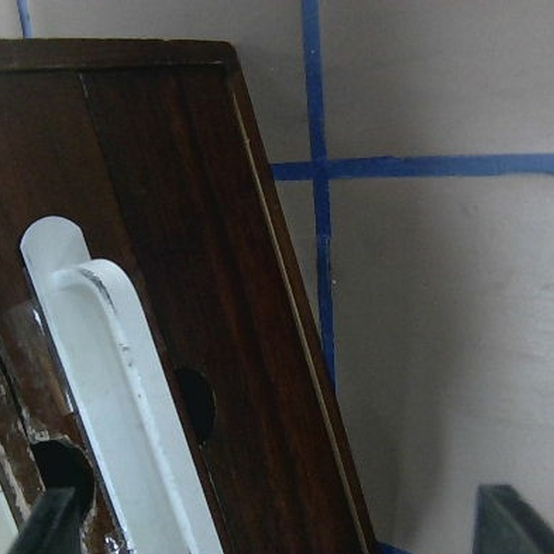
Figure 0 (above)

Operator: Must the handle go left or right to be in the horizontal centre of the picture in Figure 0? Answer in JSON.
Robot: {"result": "right"}
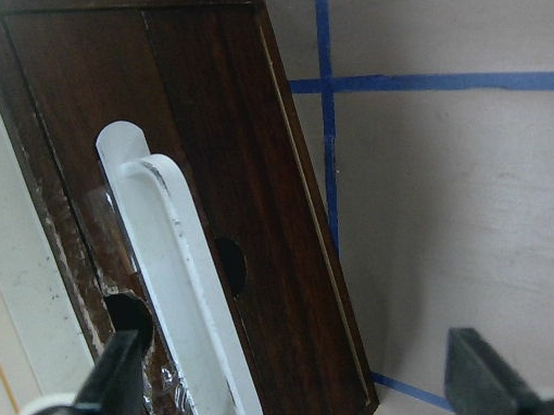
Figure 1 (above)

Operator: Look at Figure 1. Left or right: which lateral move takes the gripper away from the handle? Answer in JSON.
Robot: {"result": "right"}
